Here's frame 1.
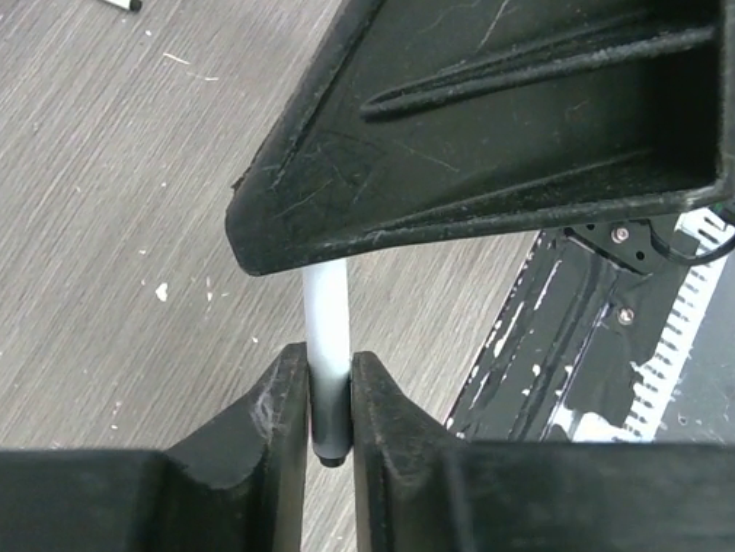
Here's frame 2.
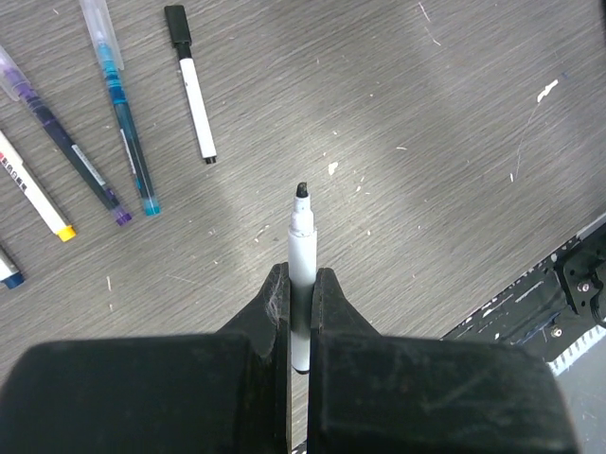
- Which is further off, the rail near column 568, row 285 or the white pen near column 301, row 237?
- the rail
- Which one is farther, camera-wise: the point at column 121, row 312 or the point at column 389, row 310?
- the point at column 389, row 310
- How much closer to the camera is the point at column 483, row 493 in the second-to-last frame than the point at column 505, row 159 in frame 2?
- 311 millimetres
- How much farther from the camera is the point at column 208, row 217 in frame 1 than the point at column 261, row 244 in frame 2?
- 64 millimetres
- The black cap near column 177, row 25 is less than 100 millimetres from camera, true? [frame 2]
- no
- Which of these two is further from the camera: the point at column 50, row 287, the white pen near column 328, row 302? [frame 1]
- the point at column 50, row 287
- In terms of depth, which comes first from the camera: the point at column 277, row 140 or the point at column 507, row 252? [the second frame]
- the point at column 277, row 140
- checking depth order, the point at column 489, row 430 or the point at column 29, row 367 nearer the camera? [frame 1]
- the point at column 29, row 367
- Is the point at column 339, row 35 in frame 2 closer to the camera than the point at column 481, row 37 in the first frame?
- no
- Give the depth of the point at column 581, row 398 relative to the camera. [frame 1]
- 375 millimetres
